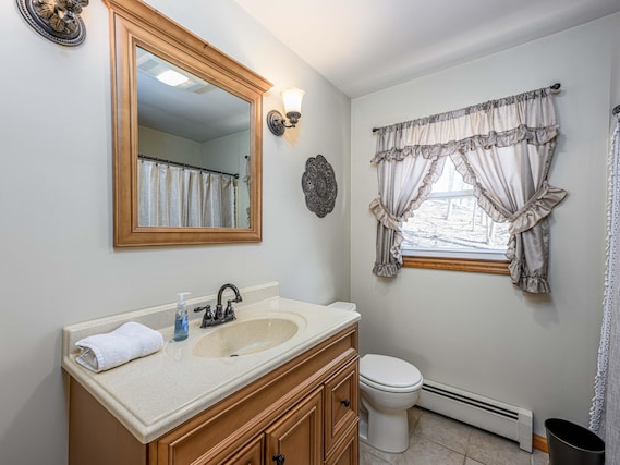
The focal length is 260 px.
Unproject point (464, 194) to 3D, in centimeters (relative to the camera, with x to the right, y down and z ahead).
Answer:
(112, -27, 184)

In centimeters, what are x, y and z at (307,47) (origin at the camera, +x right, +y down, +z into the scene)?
(-1, -121, 174)

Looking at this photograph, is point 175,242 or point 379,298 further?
point 379,298

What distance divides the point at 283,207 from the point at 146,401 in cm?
122

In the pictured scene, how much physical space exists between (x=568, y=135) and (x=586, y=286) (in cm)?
89

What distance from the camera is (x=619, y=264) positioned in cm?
115

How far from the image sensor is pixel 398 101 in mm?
2103

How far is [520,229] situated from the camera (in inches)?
61.1

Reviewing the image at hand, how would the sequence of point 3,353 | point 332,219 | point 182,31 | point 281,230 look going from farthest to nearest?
point 332,219 > point 281,230 > point 182,31 > point 3,353

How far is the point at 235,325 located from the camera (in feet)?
4.03

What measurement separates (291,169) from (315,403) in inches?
51.8

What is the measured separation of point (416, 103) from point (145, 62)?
1780 mm

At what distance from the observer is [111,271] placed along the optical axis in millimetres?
1018

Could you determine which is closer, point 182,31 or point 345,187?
point 182,31

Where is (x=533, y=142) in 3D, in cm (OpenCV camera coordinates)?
(136, -55, 152)

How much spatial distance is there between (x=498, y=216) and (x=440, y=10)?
4.07 feet

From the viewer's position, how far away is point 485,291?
1.74 metres

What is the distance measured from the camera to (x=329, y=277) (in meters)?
2.13

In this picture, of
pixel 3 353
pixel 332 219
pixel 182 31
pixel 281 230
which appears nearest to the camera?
pixel 3 353

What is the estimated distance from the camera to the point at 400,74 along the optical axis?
1.98 m

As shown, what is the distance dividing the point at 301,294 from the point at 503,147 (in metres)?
1.65

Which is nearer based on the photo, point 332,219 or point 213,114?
point 213,114

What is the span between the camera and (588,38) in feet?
4.64
